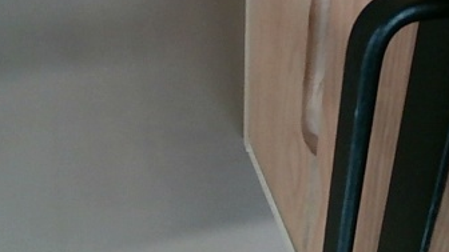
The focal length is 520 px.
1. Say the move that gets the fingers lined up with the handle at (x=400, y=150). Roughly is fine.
Right 3 inches and up 1 inch
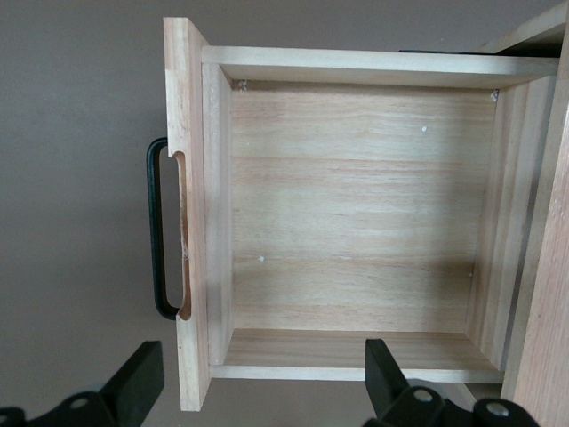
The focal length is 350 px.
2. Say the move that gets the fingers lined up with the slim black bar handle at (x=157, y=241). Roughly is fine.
Left 4 inches and up 0 inches
